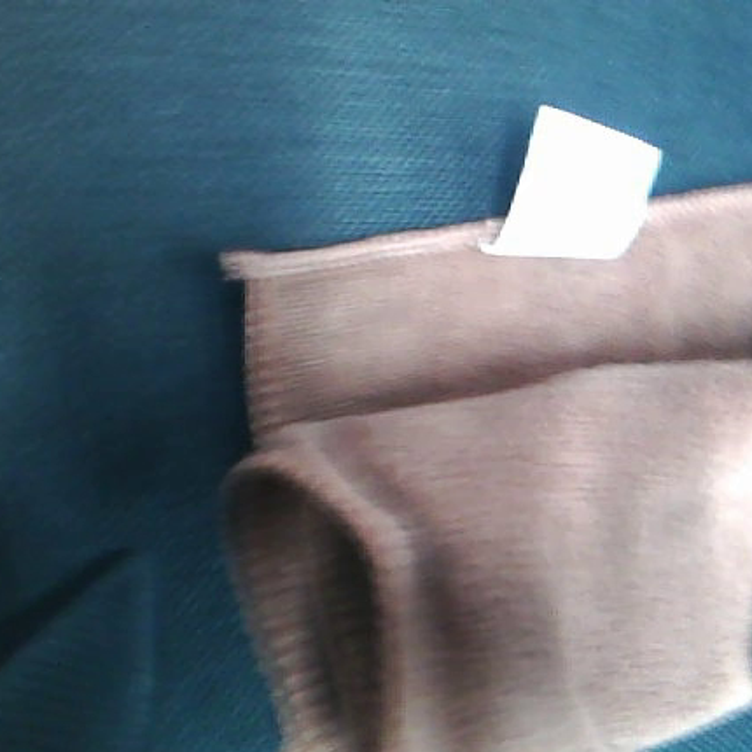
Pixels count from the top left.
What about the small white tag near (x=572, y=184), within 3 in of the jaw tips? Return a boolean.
False
